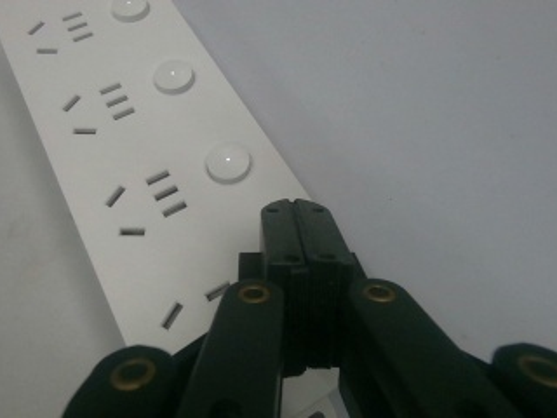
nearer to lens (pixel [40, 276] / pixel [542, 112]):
Pixel [40, 276]
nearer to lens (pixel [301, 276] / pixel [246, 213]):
Pixel [301, 276]
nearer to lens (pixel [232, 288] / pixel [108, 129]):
Pixel [232, 288]
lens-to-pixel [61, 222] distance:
141 millimetres
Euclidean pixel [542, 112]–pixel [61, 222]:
218 millimetres
